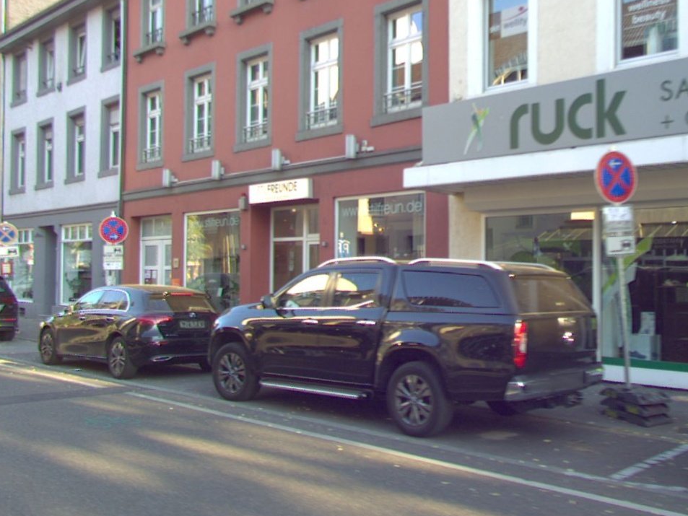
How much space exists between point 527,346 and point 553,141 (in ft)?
12.8

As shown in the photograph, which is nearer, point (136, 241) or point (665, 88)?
point (665, 88)

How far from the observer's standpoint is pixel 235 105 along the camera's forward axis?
17.1 m

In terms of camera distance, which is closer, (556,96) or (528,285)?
(528,285)

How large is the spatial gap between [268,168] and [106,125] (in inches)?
336

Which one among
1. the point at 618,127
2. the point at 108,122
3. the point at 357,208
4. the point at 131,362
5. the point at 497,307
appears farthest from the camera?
the point at 108,122

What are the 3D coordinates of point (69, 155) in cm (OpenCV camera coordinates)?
(-854, -314, 2398)

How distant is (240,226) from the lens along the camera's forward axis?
18.6 m

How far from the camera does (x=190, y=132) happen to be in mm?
18797

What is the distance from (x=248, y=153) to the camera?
16.7 metres

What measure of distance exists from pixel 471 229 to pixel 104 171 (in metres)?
14.0

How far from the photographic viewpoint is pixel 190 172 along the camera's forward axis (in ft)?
60.6

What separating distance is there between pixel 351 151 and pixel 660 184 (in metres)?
6.30

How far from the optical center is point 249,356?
9242mm

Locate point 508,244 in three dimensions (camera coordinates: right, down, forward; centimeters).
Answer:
(269, -22, 1149)

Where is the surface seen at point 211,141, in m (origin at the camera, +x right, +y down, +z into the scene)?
(-3.14, -2.73, 17.91)

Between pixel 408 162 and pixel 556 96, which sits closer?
pixel 556 96

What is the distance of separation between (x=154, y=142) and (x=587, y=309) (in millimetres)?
15359

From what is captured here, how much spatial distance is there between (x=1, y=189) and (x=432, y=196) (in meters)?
20.9

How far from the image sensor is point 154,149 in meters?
20.2

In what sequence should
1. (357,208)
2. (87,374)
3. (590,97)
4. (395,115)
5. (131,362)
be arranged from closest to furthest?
(590,97), (131,362), (87,374), (395,115), (357,208)

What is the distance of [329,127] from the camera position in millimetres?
14539

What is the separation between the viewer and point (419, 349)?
7.39 metres
